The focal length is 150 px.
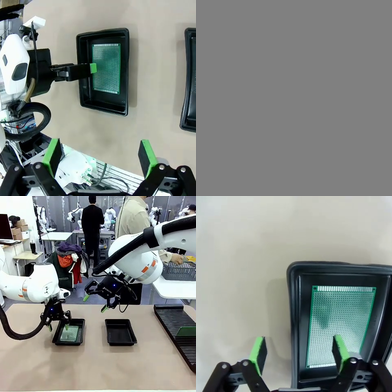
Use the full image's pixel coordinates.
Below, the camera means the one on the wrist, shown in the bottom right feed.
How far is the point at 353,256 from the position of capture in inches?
5.77

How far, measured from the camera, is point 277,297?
0.16 metres

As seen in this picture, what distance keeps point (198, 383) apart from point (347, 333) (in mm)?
284

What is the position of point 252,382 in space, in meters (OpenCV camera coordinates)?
(-0.027, 0.057, 0.080)

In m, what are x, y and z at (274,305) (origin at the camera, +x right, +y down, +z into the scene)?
(-0.022, 0.013, 0.159)

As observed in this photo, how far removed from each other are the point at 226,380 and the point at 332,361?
0.15m

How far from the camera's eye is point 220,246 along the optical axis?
0.13 metres

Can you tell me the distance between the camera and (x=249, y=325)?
0.541ft

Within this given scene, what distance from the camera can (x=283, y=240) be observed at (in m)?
0.14

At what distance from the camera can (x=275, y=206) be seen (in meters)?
0.12

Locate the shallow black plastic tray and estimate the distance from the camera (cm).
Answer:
(293, 318), 13.0 cm

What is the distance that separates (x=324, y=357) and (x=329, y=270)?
0.418 feet

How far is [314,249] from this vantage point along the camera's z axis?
0.465 ft

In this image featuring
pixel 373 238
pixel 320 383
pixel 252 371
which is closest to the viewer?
pixel 252 371

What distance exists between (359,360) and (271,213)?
0.499 ft

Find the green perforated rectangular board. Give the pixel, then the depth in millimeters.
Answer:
[340,322], 171 millimeters

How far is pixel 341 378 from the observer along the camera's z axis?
0.08m

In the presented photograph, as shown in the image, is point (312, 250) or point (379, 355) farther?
point (379, 355)

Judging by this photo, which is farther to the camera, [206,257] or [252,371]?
[206,257]
